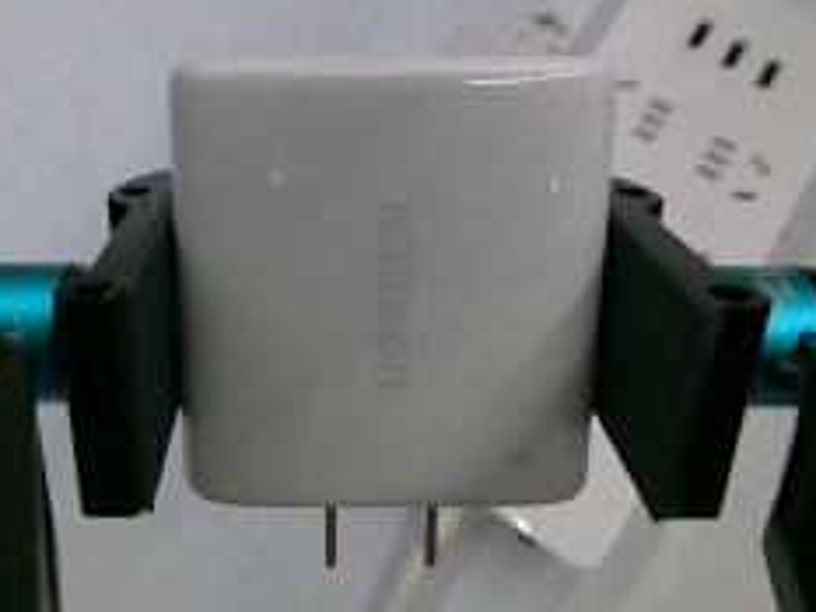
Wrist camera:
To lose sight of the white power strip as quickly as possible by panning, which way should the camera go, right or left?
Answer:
Left.
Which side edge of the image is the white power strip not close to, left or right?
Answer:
Left.
